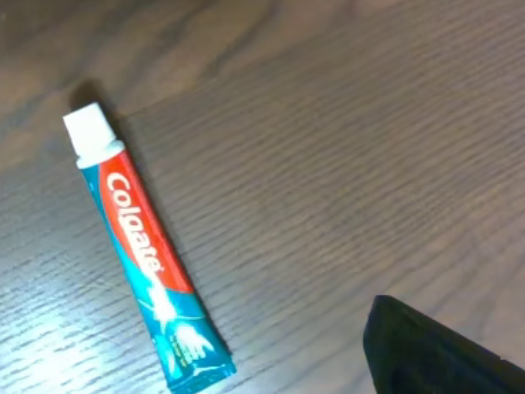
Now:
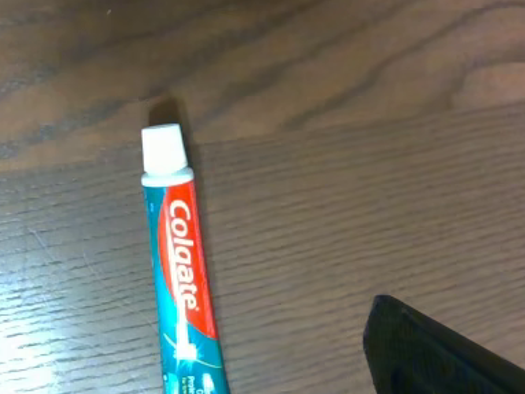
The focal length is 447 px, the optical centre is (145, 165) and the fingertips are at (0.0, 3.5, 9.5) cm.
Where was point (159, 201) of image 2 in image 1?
[96, 179]
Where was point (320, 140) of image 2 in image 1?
[239, 80]
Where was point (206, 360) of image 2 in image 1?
[186, 314]
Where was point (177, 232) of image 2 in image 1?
[121, 203]
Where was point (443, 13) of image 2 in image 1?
out of view
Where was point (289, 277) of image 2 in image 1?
[247, 217]
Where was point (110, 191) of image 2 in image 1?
[55, 182]
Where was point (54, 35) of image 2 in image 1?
out of view
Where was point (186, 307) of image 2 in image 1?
[152, 270]
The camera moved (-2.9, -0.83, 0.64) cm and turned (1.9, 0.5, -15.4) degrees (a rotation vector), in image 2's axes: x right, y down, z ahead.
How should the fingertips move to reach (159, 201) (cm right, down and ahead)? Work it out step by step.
Same point in image 1: (96, 179)
Lens distortion: small
With the camera's turn undone = (96, 179) rotated by (-1.9, -0.5, 15.4) degrees = (88, 180)
Parallax in x = 88 − 159 = -71 px
Pixels from centre = 88 − 145 = -57 px
Depth = (focal length × move right − pixels from centre × move ahead) / parallax = (447 × (-2.9) − (-57) × 0.64) / (-71) = (-1296.3 − (-36.48)) / (-71) = -1259.82 / (-71) = 17.7 cm
Right of the camera = (x − centre x) × depth / focal length = (159 − 145) × 17.7 / 447 = 0.6 cm
Down from the camera = (y − centre y) × depth / focal length = (201 − 165) × 17.7 / 447 = 1.4 cm
From the fingertips = (right, down, depth) − fingertips = (0.6, 1.4, 17.7) − (0.0, 3.5, 9.5) = (0.6, -2.1, 8.2) cm
Between the fingers? no
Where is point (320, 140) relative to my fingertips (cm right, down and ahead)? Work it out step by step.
Same point in image 1: (239, 80)
Lens distortion: small
With the camera's turn undone = (239, 80) rotated by (-1.9, -0.5, 15.4) degrees = (252, 122)
Parallax in x = 252 − 320 = -68 px
Pixels from centre = 252 − 145 = 107 px
Depth = (focal length × move right − pixels from centre × move ahead) / parallax = (447 × (-2.9) − 107 × 0.64) / (-68) = (-1296.3 − 68.48) / (-68) = -1364.78 / (-68) = 20.1 cm
Right of the camera = (x − centre x) × depth / focal length = (320 − 145) × 20.1 / 447 = 7.9 cm
Down from the camera = (y − centre y) × depth / focal length = (140 − 165) × 20.1 / 447 = -1.1 cm
From the fingertips = (right, down, depth) − fingertips = (7.9, -1.1, 20.1) − (0.0, 3.5, 9.5) = (7.9, -4.6, 10.6) cm
Between the fingers? no
